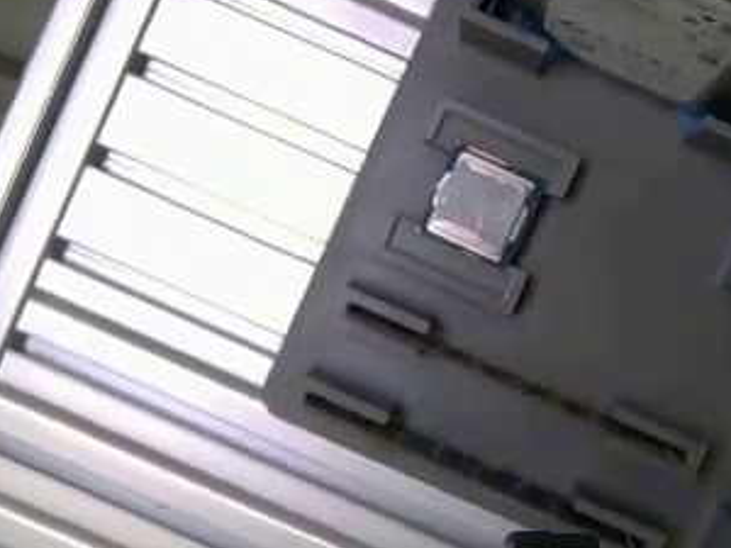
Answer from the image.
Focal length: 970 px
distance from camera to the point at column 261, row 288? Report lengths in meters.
The point at column 261, row 288 sits about 0.382 m away.
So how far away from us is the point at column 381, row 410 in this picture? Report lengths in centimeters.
Estimated at 34.9 cm.
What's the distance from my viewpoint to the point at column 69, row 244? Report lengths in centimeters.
39.3 cm or so.
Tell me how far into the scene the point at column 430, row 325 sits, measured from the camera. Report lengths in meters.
Its depth is about 0.346 m.
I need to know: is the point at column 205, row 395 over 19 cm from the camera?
yes
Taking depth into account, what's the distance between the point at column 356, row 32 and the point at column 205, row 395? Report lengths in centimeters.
Looks like 15.3 cm.
